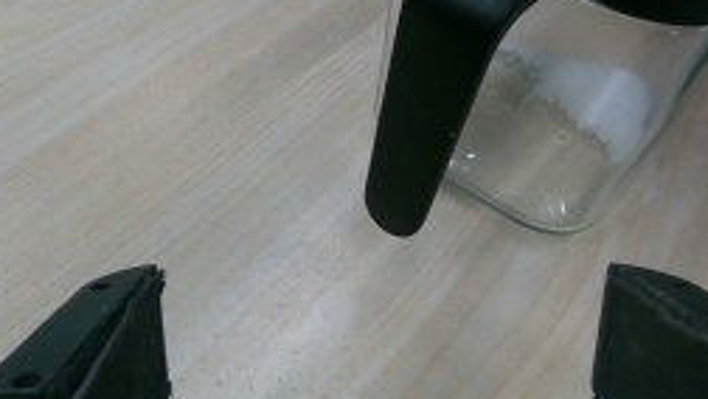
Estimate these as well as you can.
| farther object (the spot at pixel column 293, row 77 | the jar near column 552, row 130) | the spot at pixel column 293, row 77 |
